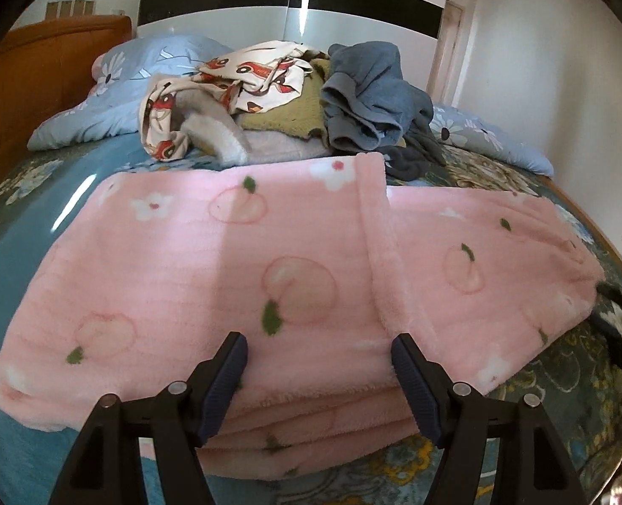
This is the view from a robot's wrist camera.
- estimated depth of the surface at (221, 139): 31.5 cm
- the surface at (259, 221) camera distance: 16.0 cm
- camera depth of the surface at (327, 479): 9.1 cm
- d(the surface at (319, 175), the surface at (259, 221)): 5.7 cm
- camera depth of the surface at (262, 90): 35.2 cm
